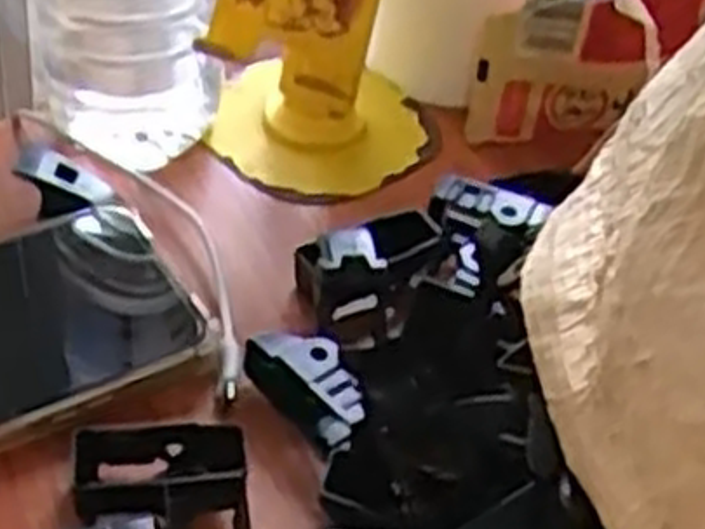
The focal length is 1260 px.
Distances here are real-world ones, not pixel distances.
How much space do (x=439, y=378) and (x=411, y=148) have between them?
0.168 metres

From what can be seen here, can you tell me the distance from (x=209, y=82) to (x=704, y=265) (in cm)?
29.2

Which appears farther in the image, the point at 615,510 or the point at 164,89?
the point at 164,89

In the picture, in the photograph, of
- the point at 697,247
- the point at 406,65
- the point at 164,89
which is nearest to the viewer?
the point at 697,247

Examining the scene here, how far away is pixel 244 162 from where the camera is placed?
50.2 centimetres

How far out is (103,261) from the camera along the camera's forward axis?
0.513m

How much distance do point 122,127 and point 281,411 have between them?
14.4 cm

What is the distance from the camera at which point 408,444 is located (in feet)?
1.233

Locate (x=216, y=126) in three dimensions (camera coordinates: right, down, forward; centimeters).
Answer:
(-5.6, -5.7, 51.2)

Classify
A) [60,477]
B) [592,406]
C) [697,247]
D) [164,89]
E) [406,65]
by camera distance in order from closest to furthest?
[697,247] < [592,406] < [60,477] < [164,89] < [406,65]

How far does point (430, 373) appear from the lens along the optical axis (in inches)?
14.78

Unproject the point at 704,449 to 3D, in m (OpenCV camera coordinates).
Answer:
(0.063, 0.033, 0.230)

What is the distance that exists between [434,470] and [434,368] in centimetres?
3.0

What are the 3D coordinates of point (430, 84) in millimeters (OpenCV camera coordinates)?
(36, -83, 578)

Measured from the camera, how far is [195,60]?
0.464 meters

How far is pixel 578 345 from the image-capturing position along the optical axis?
282mm

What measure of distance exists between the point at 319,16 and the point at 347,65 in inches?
0.80

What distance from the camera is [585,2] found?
19.11 inches

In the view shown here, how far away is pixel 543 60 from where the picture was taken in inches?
19.75

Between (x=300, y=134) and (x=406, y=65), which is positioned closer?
(x=300, y=134)

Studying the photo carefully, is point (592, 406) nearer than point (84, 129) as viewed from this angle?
Yes

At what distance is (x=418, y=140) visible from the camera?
525mm

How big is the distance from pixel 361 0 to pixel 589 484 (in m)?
0.234
